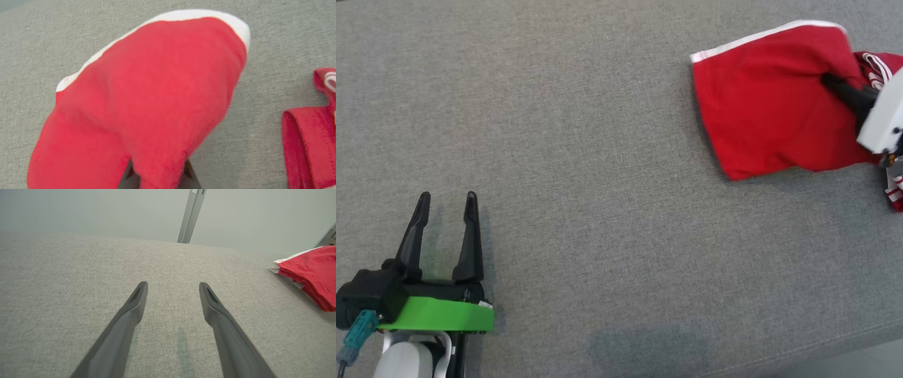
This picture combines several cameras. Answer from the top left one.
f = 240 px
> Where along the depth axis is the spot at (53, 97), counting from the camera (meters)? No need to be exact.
Roughly 0.24 m from the viewpoint.
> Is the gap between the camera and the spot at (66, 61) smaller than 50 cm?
Yes.
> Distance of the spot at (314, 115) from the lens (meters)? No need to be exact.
0.16 m or so.
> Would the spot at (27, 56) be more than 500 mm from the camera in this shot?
No.
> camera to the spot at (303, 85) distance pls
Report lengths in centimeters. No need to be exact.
I'd estimate 19 cm.
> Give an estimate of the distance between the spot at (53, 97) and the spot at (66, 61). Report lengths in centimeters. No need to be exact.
That's roughly 4 cm.
